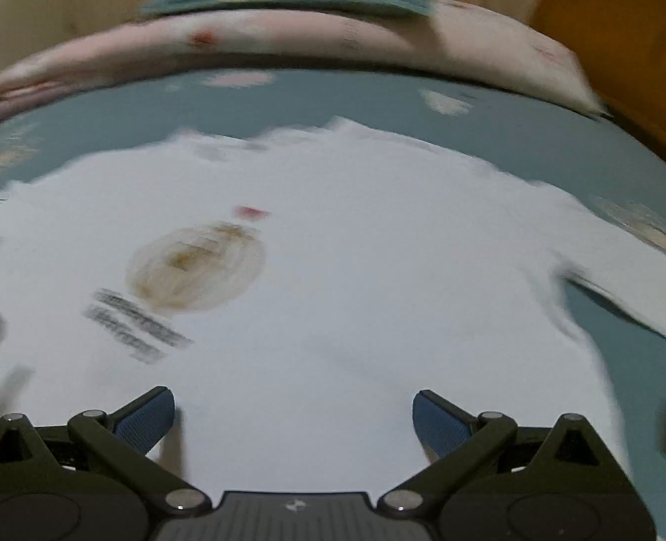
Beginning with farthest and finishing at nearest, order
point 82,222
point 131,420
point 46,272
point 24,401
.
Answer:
point 82,222, point 46,272, point 24,401, point 131,420

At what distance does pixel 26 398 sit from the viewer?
13.0cm

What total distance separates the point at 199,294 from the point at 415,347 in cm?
11.5

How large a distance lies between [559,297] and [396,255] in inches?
4.10

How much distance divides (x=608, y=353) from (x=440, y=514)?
181 millimetres

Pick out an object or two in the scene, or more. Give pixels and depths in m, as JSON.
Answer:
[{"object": "shirt", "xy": [358, 273], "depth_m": 0.204}]

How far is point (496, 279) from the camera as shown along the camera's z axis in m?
0.203

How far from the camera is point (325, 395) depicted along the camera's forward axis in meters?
0.147

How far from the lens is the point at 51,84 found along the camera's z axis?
0.761 metres

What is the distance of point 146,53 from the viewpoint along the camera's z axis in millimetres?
711

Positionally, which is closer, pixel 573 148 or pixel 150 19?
pixel 573 148

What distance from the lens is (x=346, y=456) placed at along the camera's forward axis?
0.416 ft

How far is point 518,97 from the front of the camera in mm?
649

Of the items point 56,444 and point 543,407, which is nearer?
point 56,444

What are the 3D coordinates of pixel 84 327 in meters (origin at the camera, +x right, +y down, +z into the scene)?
(-0.136, 0.029, 0.168)

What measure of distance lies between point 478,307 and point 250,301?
121mm

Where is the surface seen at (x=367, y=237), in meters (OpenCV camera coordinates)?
(0.021, -0.021, 0.231)

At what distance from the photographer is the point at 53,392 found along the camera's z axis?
135mm
